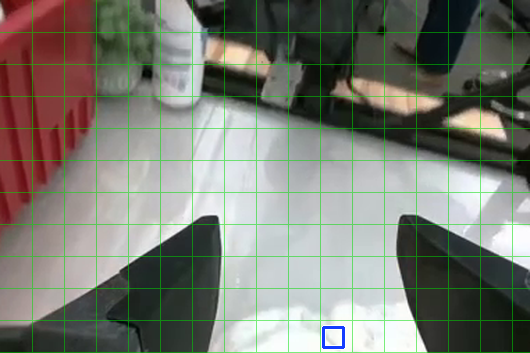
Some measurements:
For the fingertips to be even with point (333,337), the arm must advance 22.0 cm.
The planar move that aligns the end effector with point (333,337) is 4.7 cm to the right and 22.3 cm down.
